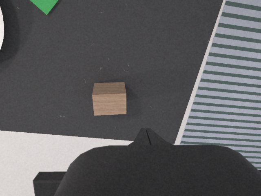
Q: Camera-to-block at (109,99) range in cm?
A: In camera coordinates, the block at (109,99) has a depth of 24 cm.
Q: Tell me how far into the scene pixel (256,85) sits, measured from the camera. (in cm)
A: From where the picture was taken, pixel (256,85) is about 113 cm away.
Q: Estimate how far from the lens pixel (122,27) is. (in cm)
A: The camera is separated from pixel (122,27) by 23 cm.
